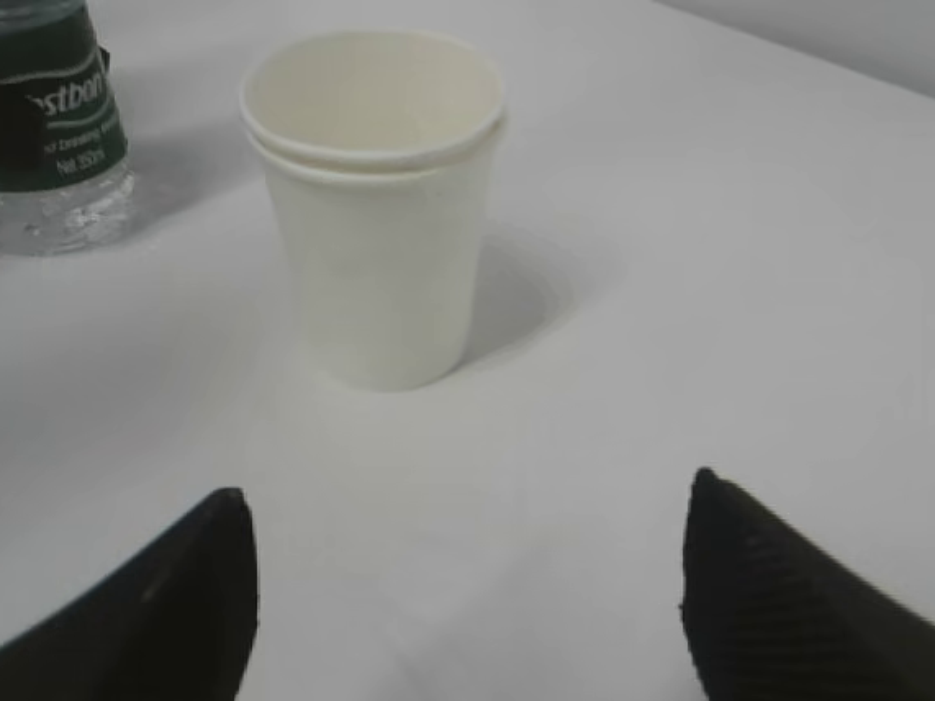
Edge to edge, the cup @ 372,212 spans six centimetres.
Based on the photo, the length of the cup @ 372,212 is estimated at eleven centimetres.
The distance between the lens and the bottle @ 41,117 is twenty-seven centimetres.
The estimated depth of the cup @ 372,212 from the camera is twenty centimetres.
